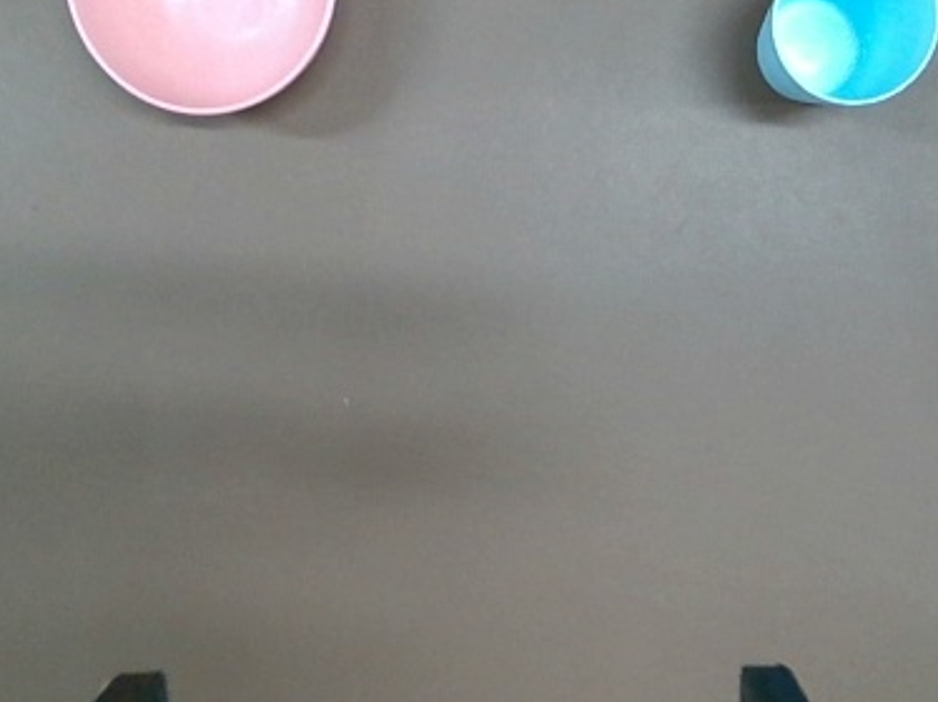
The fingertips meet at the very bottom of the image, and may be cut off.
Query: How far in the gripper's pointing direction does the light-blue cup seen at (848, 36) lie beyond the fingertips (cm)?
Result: Roughly 36.7 cm ahead of the tips.
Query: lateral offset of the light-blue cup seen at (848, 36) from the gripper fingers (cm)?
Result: For the light-blue cup seen at (848, 36): 18.6 cm to the right.
